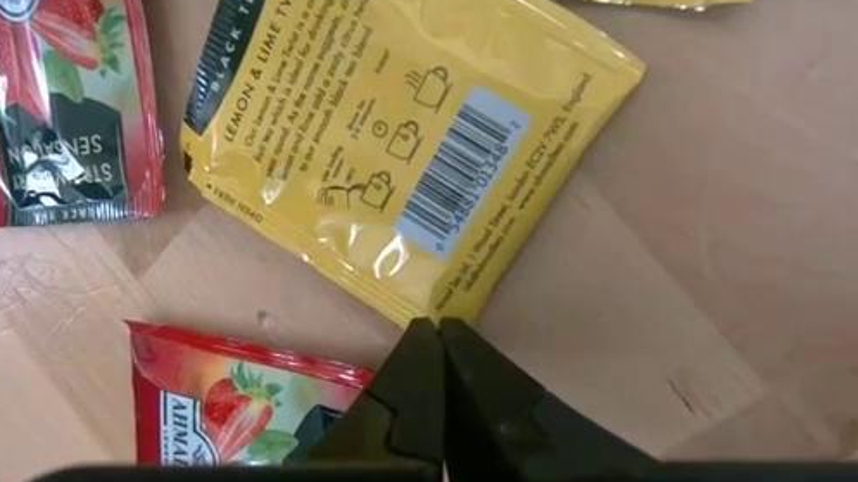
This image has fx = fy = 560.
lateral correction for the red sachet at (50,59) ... left
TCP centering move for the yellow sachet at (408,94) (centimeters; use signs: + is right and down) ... -0.7, -4.7
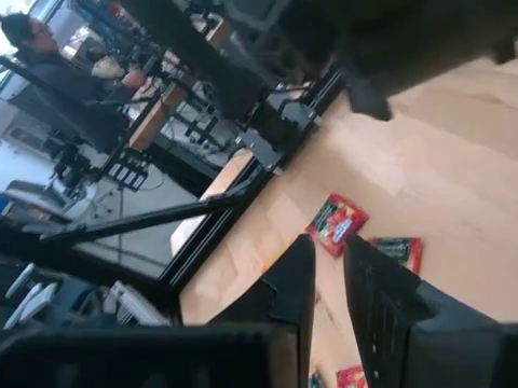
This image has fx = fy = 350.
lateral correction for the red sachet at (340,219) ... right
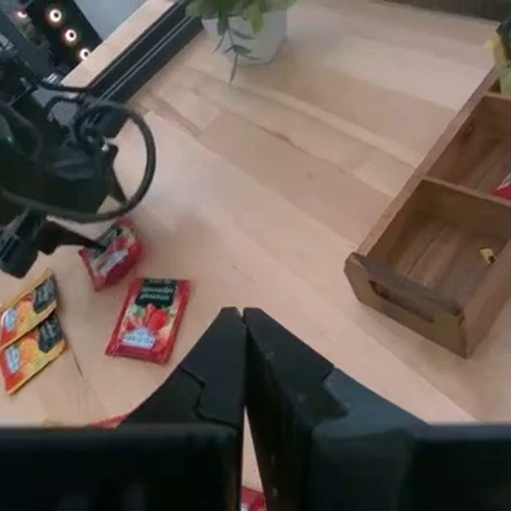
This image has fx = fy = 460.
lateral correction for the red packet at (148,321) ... left
